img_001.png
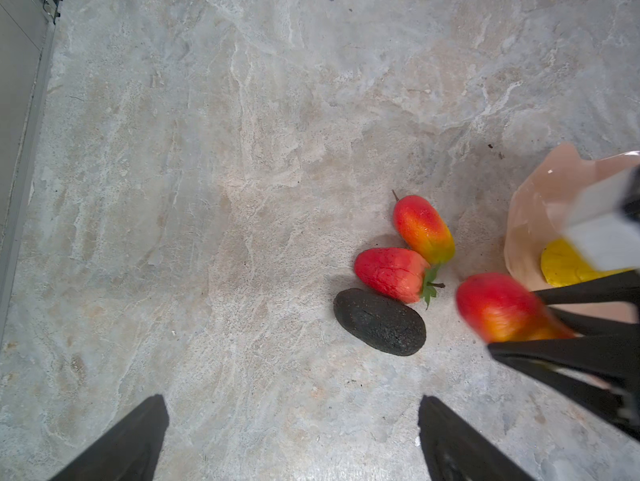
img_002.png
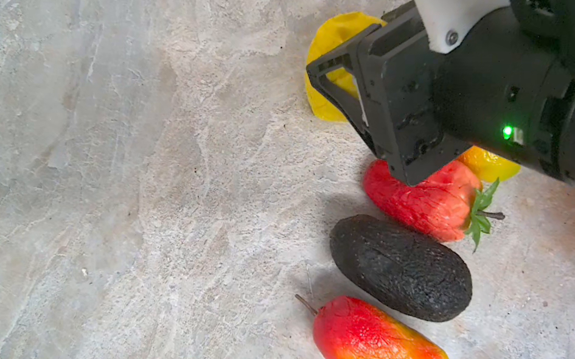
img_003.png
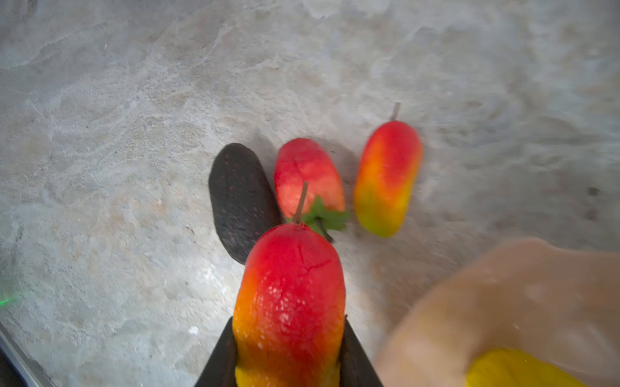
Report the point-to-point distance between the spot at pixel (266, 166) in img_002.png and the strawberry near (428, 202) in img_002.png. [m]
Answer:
0.115
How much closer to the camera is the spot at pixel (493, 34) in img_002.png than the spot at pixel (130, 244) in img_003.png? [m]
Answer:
0.052
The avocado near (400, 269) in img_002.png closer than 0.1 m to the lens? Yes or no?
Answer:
no
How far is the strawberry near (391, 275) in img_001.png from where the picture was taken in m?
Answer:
0.283
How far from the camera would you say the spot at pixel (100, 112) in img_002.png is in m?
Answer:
0.292
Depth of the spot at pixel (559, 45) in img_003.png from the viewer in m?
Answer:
0.181
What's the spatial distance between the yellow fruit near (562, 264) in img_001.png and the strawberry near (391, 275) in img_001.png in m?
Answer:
0.195
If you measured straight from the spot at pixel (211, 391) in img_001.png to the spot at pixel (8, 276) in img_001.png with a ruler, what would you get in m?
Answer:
0.253
